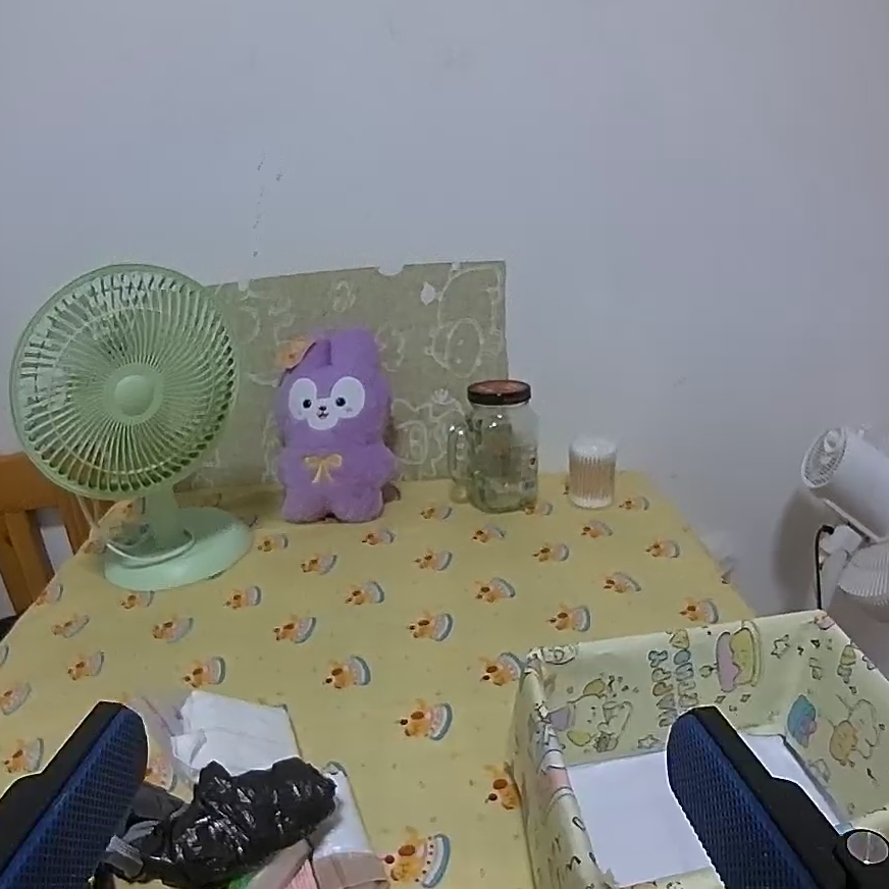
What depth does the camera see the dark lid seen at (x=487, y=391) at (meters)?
0.673 m.
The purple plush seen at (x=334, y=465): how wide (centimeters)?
12.4 cm.
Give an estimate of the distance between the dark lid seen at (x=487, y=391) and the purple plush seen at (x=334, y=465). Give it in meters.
0.188 m.
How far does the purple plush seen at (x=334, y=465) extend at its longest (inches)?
8.8 in.
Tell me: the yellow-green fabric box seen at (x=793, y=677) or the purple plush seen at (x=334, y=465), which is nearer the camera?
The yellow-green fabric box.
